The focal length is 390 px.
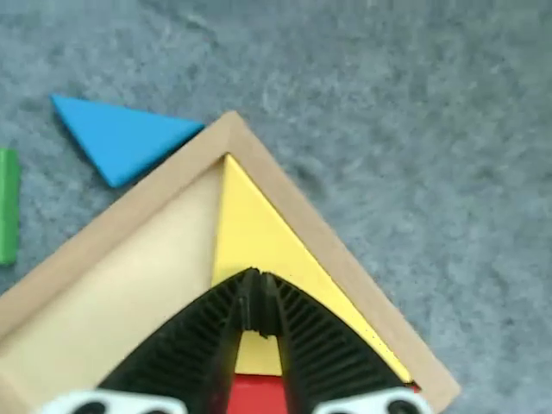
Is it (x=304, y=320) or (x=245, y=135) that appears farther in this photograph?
(x=245, y=135)

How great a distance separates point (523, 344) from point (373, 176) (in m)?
0.081

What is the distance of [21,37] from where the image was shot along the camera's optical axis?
0.402 feet

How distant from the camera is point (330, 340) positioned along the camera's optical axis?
3.58 inches

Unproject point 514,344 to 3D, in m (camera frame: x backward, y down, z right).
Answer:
(-0.138, 0.049, 0.081)

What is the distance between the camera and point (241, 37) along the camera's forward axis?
0.420ft

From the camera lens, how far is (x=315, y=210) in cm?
12.5

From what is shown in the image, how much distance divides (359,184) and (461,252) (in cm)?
4.3

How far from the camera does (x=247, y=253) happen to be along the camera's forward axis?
12.3 centimetres

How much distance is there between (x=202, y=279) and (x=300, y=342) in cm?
4.9

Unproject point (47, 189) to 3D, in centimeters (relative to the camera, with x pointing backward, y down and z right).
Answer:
(-12.5, -0.6, -7.6)

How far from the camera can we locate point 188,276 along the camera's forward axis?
127 mm

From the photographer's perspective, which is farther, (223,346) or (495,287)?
(495,287)

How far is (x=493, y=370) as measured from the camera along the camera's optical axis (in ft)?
0.452

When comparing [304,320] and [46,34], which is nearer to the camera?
[304,320]

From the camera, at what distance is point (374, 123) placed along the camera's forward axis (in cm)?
13.2

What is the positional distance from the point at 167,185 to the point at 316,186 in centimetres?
4.8

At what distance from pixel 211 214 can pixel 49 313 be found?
2.32 inches

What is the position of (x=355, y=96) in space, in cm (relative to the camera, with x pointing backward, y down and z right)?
(-13.2, -3.8, 2.4)

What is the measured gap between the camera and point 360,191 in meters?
0.133
